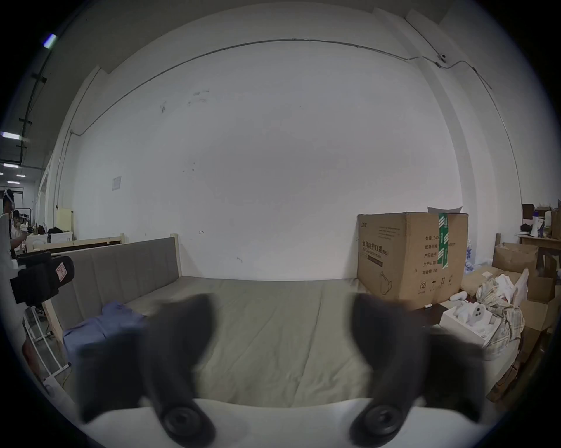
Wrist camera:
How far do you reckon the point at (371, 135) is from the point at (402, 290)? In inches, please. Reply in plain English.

The distance is about 48.3 in.

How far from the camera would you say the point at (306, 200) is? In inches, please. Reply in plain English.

47.9 in from the camera.

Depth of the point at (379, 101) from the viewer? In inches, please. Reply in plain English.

It's 44.6 in away.

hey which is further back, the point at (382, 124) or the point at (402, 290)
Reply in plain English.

The farther one is the point at (382, 124).

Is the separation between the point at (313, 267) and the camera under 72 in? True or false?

true

